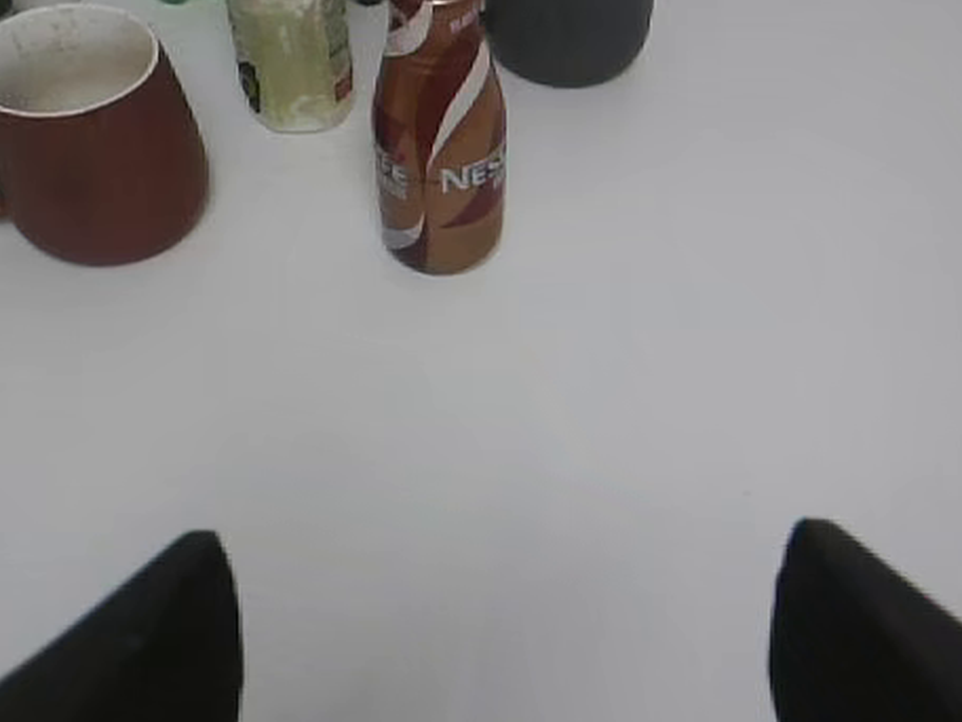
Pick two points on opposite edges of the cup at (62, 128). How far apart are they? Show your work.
Real size ~ 10.3 cm
Endpoints: (29, 240), (99, 7)
Size in pixels = sqrt((99 - 29)**2 + (240 - 7)**2) = 243 px
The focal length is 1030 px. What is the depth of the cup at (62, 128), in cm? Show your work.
Depth = focal length * real size / size in pixels = 1030 * 10.3 / 243 = 43.7 cm
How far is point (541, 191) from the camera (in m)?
0.500
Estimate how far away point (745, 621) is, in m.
0.367
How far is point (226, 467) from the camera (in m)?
0.398
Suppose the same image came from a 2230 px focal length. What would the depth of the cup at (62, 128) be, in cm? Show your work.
Depth = focal length * real size / size in pixels = 2230 * 10.3 / 243 = 94.5 cm
